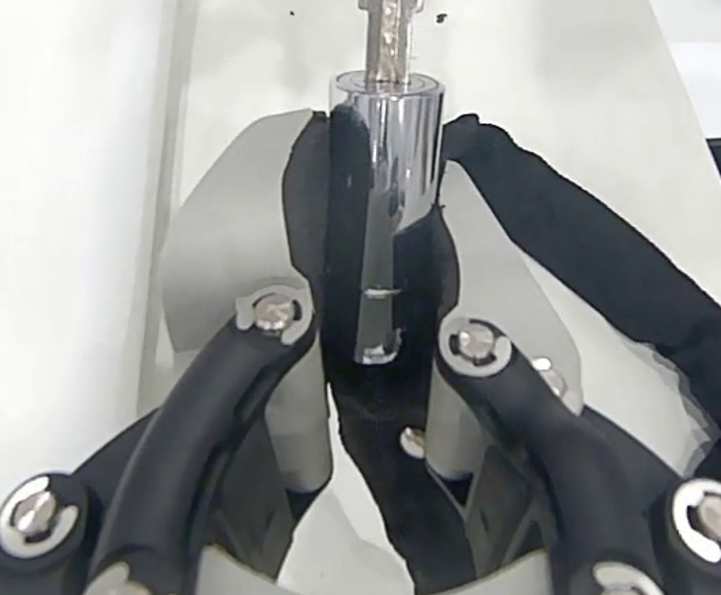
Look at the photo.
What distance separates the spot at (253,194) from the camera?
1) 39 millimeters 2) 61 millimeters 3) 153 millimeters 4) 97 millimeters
4
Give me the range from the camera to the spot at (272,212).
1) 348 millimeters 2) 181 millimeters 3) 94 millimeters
3
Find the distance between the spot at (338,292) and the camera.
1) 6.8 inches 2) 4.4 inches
2
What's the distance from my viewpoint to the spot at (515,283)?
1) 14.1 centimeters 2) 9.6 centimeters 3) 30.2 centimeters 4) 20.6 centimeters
2
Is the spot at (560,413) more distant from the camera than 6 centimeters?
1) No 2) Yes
2
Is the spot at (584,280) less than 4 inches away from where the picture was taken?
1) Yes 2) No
2
